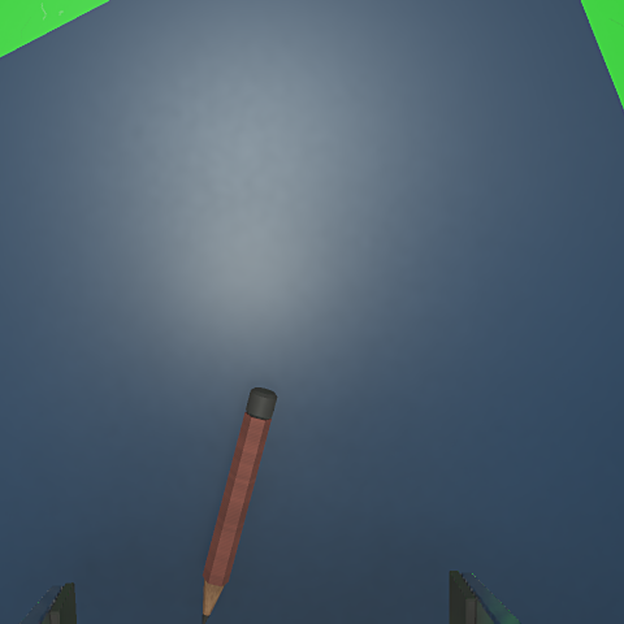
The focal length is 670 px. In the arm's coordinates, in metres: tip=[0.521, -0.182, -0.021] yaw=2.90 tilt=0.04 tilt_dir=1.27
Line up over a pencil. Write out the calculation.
Pencil: pixel (237, 494)
Where the gripper would land: (260, 507)
Gap right in the picture ≈ -0.008 m
Gap up in the picture ≈ 0.008 m
Picture right, in the arm's axes = (cos(yaw), sin(yaw)) = (cos(2.90), sin(2.90)) = (-0.971, 0.239)
Picture up, in the arm's axes = (-sin(yaw), cos(yaw)) = (-0.239, -0.971)
Move = gap right * picture right + gap up * picture up = -0.008 * (-0.971, 0.239) + 0.008 * (-0.239, -0.971) = (0.006, -0.010) m
Goal = tip + move = (0.521, -0.182) + (0.006, -0.010) = (0.527, -0.192) m
Length of the move = sqrt(0.006^2 + (-0.010)^2) = 0.012 m
Lined up to begin with (within 0.02 m)? 0.012 < 0.02, so yes
